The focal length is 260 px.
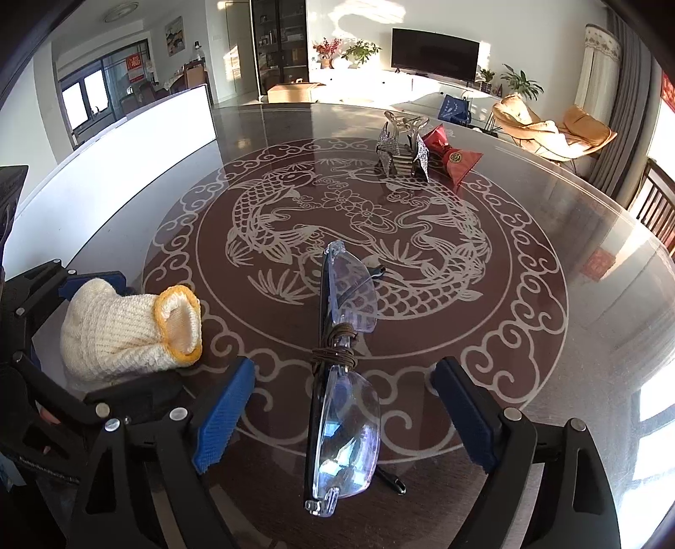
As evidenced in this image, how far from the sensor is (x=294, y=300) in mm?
143

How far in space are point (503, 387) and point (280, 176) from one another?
24.7cm

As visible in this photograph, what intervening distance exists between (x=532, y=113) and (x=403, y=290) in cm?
218.0

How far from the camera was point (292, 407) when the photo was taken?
0.354 ft

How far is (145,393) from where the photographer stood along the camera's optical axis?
8.5 centimetres

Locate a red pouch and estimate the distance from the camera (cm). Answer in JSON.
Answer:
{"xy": [457, 158], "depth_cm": 21.2}

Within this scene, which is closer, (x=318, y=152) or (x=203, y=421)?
(x=203, y=421)

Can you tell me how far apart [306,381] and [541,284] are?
0.171m

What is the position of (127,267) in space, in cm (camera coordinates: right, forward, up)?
(-18.2, 16.5, 1.9)

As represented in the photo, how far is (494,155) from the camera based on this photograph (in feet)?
0.943

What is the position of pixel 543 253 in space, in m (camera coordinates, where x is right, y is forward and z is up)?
(0.168, 0.168, 0.030)

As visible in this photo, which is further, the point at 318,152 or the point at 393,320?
the point at 318,152

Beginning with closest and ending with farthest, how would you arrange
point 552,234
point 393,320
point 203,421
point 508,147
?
1. point 203,421
2. point 393,320
3. point 552,234
4. point 508,147

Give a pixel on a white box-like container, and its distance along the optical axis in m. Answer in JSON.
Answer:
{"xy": [168, 123], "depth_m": 0.240}

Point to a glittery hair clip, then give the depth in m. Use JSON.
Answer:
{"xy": [402, 148], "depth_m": 0.212}

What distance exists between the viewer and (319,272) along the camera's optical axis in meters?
0.155

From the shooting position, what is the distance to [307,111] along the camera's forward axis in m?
0.399

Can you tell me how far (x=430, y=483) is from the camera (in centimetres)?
8.4

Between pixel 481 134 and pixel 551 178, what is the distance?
15.1cm

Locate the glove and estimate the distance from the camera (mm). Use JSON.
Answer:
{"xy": [122, 333], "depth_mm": 93}

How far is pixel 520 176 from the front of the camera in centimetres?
25.4
